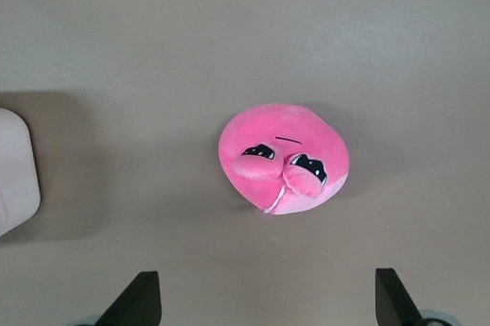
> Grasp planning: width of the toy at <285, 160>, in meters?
0.169 meters.
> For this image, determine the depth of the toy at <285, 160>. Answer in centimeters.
45.2 centimeters.
